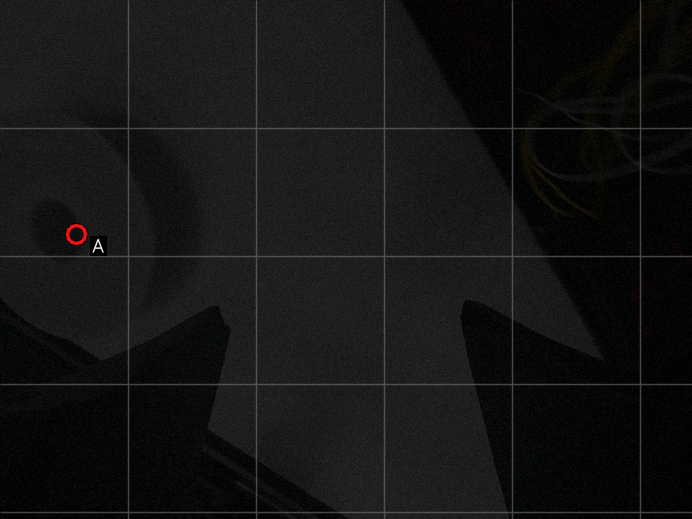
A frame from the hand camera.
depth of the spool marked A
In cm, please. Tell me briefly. Maybe 37.8 centimeters.
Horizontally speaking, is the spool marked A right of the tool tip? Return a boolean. false
